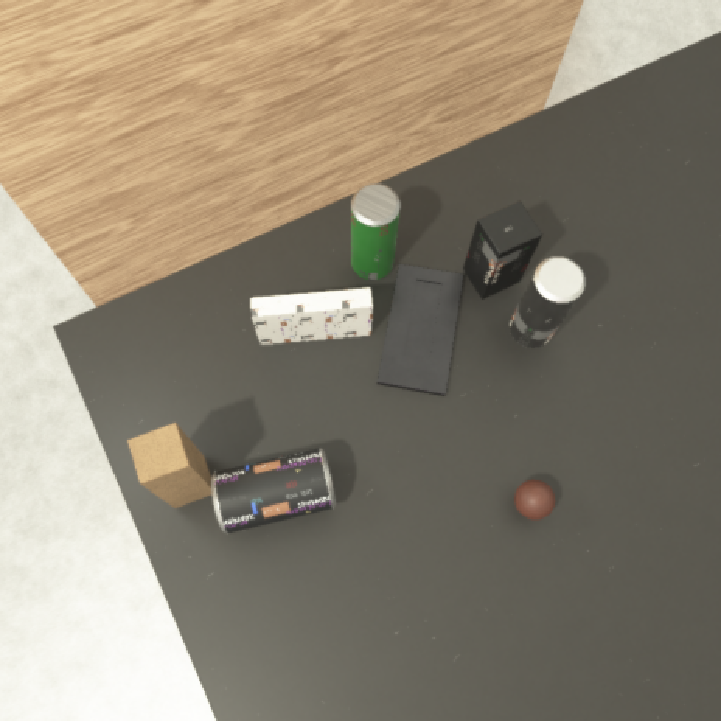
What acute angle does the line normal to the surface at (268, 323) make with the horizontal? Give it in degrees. 0 deg.
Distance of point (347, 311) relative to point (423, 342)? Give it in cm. 11 cm.
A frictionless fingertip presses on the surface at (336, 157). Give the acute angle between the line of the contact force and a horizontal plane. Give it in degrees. 0 deg.
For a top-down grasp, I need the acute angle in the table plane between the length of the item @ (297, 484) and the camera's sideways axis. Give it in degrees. 13 deg.
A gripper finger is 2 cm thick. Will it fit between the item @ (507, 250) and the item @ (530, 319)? Yes.
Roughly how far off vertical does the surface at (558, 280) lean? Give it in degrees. 90 deg.
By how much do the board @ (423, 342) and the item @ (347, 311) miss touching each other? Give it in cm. 2 cm.
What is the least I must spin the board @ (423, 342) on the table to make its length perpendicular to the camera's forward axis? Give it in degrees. 80 deg.
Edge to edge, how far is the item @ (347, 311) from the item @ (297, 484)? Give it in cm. 14 cm.
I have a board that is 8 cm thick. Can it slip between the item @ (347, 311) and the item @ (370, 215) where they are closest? No.
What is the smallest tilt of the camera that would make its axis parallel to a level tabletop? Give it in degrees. 69 deg.
